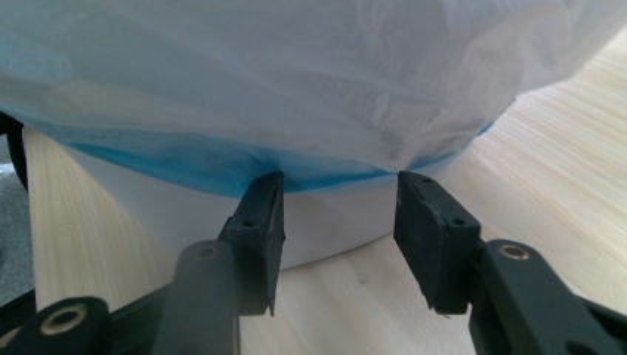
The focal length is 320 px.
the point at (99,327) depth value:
5 centimetres
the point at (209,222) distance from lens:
14 centimetres
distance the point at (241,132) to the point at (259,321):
11 centimetres
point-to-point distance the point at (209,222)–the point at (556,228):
19 centimetres
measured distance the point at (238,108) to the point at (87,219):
18 centimetres
